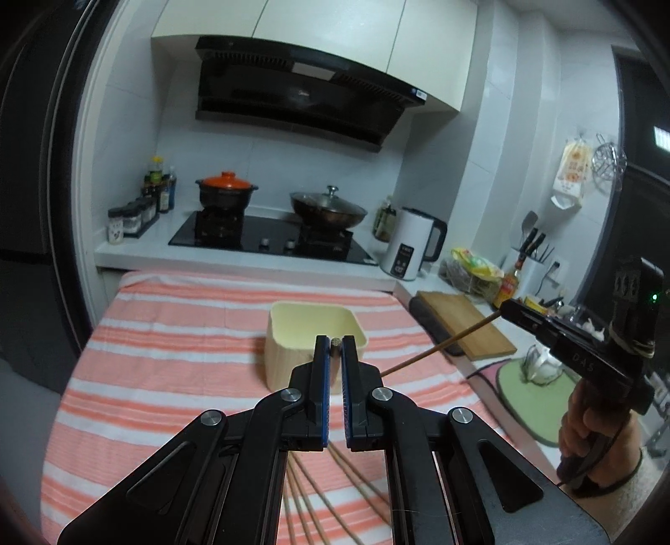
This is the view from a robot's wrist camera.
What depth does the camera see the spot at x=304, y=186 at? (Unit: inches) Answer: 48.3 inches.
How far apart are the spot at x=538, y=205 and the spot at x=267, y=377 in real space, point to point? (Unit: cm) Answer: 119.1 centimeters.
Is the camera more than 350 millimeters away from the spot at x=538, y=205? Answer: Yes.
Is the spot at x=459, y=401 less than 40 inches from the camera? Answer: Yes.
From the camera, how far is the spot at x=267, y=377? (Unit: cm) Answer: 42.6 centimeters.
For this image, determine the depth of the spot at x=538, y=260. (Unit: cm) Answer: 78.3 centimeters.
